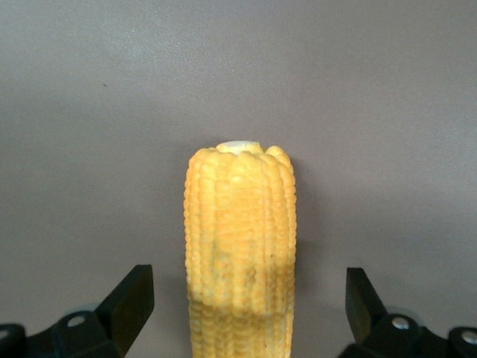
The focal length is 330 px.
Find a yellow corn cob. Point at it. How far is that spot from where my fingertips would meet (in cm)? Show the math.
Where the fingertips would meet: at (252, 275), depth ~ 16.4 cm
Yellow corn cob: at (239, 204), depth ~ 13.4 cm
Ahead = object depth - fingertip depth = 13.4 - 16.4 = -3.0 cm
Right of the fingertips ~ -0.3 cm
Down from the fingertips ~ -4.0 cm
Straight-line distance = sqrt(ahead**2 + right**2 + down**2) = sqrt((-3.0)**2 + (-0.3)**2 + (-4.0)**2) = 5.0 cm
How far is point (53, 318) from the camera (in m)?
0.190
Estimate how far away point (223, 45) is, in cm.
17.4
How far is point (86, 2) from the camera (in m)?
0.176
